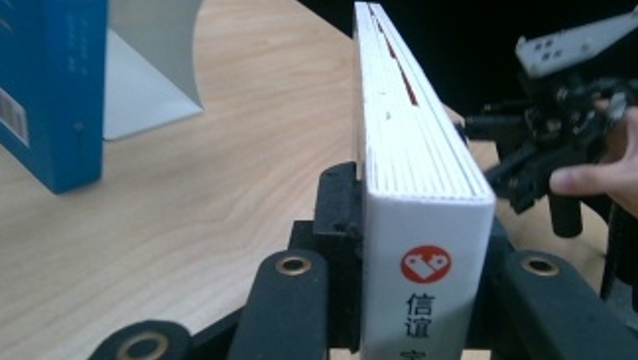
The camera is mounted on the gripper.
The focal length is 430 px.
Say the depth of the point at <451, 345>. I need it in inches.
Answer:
Somewhere near 3.0 inches.
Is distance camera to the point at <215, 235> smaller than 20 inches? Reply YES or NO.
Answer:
YES
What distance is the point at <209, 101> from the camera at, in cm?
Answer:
That's 36.6 centimeters.
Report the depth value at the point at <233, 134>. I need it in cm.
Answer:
34.6 centimeters.
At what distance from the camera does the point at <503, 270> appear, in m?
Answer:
The camera is 0.071 meters from the point at <503, 270>.
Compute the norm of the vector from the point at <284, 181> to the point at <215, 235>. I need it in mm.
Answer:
Best guess: 76 millimeters.
